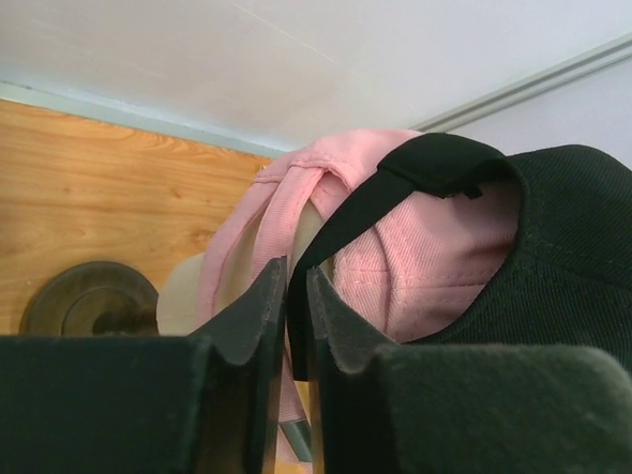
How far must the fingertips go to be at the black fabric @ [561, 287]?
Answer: Approx. 8.3 centimetres.
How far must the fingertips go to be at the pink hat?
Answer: Approx. 4.2 centimetres.
